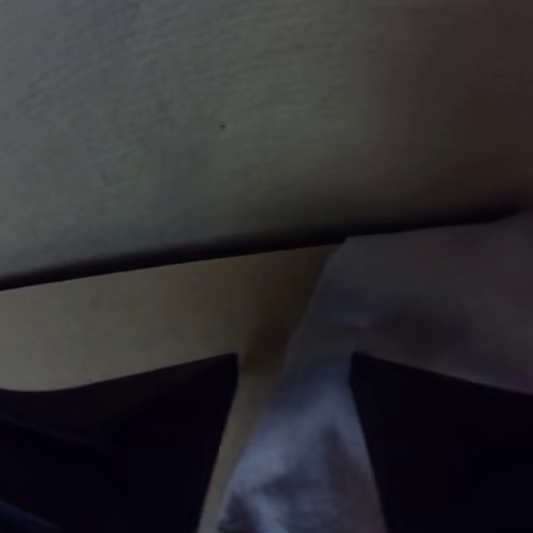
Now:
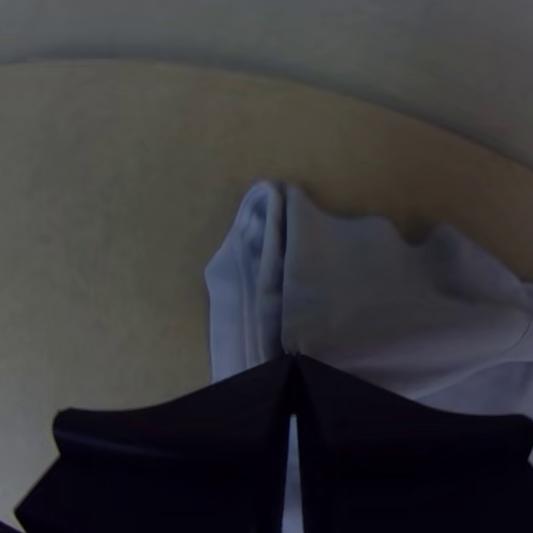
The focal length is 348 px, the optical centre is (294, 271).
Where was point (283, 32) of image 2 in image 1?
[183, 142]
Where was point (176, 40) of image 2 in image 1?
[29, 230]
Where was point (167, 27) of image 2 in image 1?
[1, 219]
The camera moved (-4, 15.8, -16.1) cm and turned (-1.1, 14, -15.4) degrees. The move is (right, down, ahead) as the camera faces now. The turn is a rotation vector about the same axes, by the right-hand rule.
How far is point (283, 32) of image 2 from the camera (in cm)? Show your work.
Same point in image 1: (183, 142)
Lens distortion: too large to triangulate
Depth by eye ≈ 25.9 cm
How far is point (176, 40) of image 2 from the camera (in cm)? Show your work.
Same point in image 1: (29, 230)
Lens distortion: too large to triangulate
Depth by eye ≈ 26.1 cm
